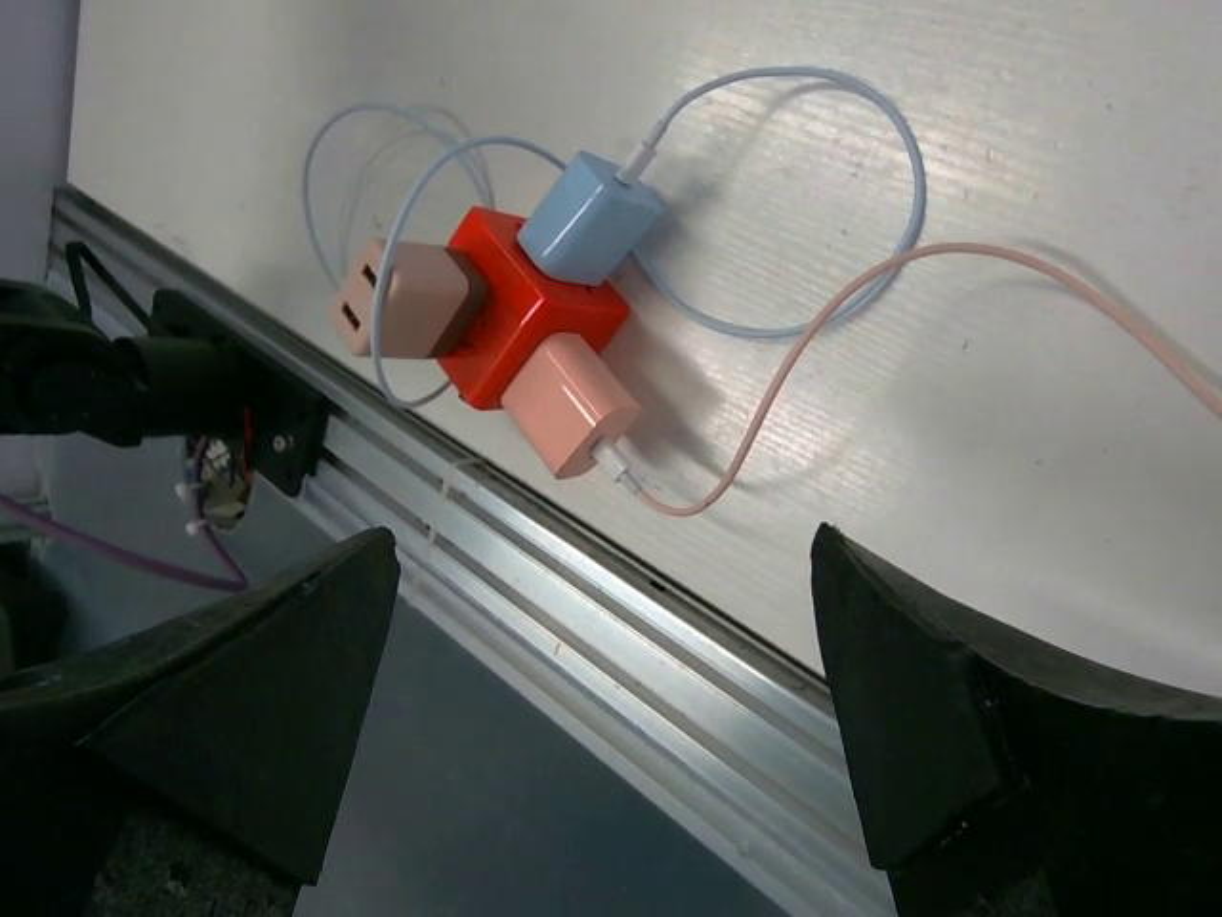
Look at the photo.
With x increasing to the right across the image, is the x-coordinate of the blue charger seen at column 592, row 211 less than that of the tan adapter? No
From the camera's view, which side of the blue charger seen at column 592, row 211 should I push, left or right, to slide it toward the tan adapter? Right
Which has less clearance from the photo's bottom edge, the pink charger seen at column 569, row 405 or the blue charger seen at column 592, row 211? The pink charger
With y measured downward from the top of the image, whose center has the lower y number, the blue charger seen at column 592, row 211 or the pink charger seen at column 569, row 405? The blue charger
